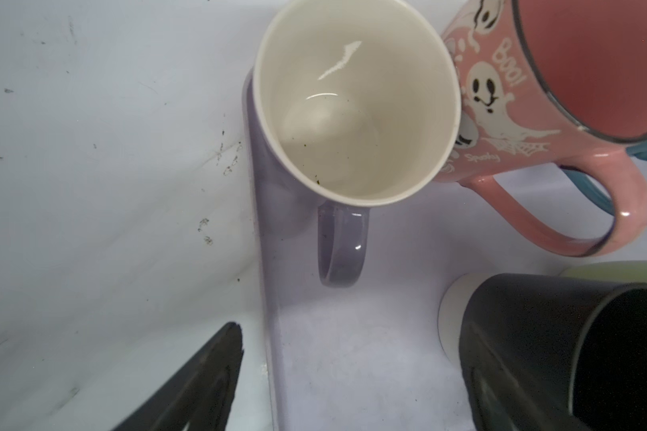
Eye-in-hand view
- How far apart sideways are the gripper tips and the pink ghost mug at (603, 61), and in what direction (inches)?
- Maybe 4.9 inches right.
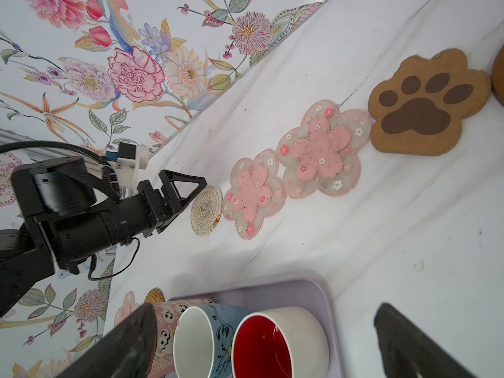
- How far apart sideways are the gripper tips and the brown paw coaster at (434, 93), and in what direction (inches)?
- Maybe 7.9 inches right.
